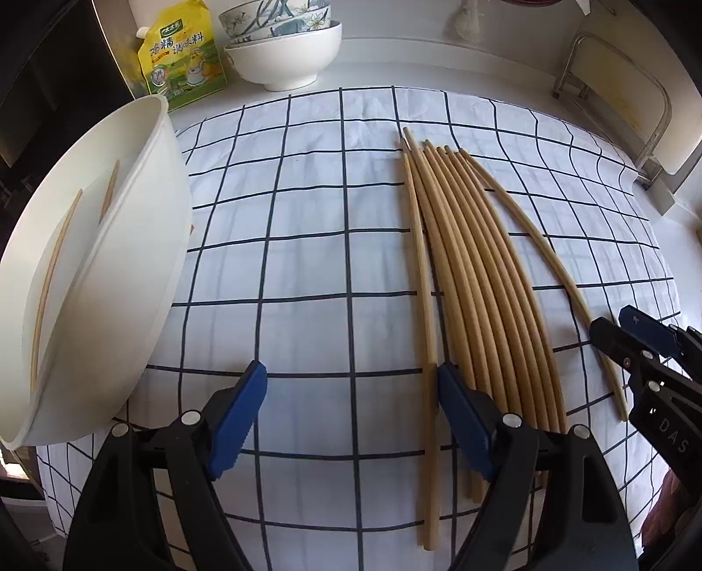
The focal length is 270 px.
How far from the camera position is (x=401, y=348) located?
0.124 metres

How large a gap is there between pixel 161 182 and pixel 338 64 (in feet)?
1.081

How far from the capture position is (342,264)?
0.143 m

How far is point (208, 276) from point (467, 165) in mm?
193

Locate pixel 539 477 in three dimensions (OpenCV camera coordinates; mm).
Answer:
(100, 97, 91)

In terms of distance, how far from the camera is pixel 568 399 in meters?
0.107

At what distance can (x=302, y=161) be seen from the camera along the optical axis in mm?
177

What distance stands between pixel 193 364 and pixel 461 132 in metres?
0.263

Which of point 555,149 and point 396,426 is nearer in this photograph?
point 396,426

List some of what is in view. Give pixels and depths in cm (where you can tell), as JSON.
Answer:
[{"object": "checked cloth", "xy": [307, 229], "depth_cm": 15.3}, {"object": "yellow pouch", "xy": [184, 62]}, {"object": "white oval tub", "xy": [132, 272], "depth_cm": 8.6}]

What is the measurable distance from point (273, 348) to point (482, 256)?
12.4 cm

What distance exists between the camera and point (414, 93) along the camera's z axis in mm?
184

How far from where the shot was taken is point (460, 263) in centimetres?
13.5

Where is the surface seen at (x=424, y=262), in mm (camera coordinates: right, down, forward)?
(39, -17, 139)

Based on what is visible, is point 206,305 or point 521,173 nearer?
point 206,305

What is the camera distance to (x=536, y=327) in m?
0.120

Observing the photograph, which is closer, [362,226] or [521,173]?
[362,226]

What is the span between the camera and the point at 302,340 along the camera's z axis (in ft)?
0.418
